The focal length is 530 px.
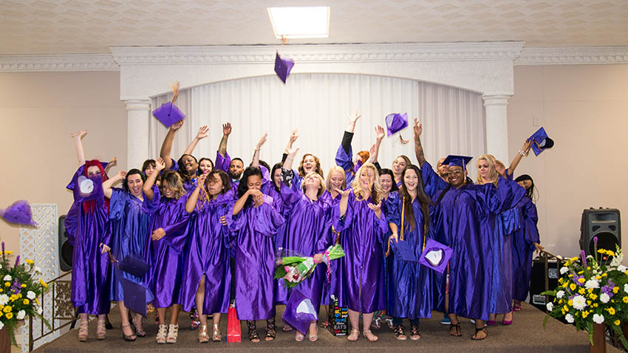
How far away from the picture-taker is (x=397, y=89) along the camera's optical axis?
24.8ft

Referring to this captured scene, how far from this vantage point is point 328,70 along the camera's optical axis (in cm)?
729

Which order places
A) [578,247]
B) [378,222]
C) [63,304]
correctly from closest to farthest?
[378,222]
[63,304]
[578,247]

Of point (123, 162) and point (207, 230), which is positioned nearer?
point (207, 230)

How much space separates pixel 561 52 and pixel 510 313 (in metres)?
4.23

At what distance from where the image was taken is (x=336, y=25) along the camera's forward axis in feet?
21.2

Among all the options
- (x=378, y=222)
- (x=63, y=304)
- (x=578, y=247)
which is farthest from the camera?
(x=578, y=247)

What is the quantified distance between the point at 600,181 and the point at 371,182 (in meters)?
4.66

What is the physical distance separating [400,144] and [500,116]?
1.42 meters

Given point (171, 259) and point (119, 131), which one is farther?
point (119, 131)

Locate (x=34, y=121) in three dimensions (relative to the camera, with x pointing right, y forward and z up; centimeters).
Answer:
(-404, 764, 80)

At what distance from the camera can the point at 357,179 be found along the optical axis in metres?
4.64

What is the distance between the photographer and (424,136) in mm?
7527

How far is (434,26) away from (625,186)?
3720 mm

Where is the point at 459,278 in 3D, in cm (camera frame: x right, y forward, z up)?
(129, 469, -90)

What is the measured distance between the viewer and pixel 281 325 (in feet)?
17.1

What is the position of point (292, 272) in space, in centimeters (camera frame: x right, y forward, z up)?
(-18, 443, -81)

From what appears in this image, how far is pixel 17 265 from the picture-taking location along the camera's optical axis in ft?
14.7

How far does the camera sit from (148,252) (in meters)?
4.73

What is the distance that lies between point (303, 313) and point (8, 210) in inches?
120

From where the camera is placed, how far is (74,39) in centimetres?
687

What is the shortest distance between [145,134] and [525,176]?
5036mm
